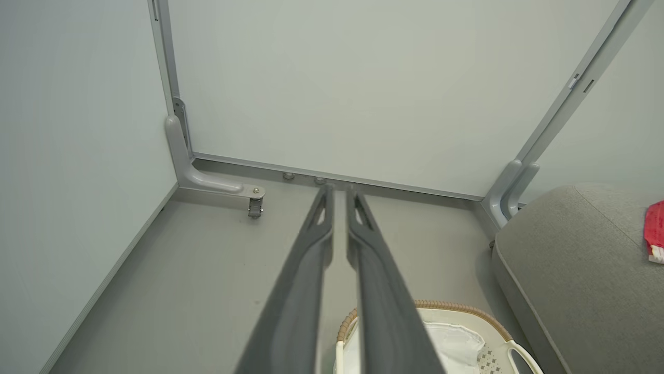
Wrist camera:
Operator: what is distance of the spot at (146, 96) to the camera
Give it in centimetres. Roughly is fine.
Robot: About 47 centimetres.
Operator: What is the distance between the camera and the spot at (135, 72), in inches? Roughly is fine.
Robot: About 17 inches.
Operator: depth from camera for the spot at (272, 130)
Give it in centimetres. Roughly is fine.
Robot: About 73 centimetres.
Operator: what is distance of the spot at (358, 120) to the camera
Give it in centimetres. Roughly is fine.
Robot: About 71 centimetres.
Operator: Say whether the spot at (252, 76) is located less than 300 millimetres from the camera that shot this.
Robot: Nope.
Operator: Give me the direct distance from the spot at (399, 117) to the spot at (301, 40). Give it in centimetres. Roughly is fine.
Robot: About 31 centimetres.
